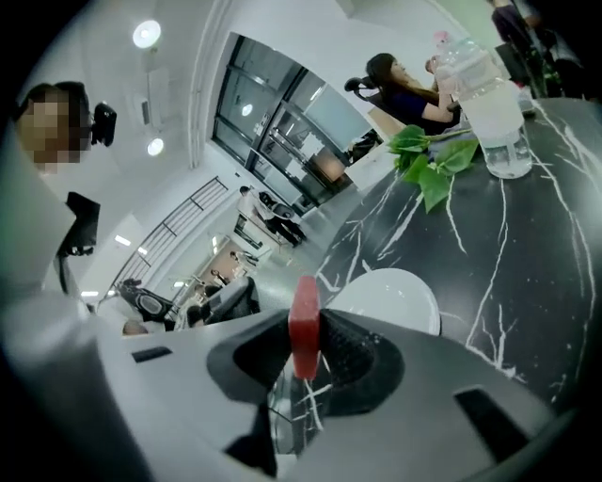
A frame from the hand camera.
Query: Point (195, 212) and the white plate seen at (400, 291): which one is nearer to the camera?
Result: the white plate seen at (400, 291)
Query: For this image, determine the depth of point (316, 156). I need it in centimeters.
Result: about 320 cm
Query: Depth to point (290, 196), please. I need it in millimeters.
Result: about 4562 mm
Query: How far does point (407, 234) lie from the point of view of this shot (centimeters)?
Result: about 20 cm
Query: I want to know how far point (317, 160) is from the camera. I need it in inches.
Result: about 129 in
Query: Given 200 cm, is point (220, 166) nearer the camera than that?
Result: nope
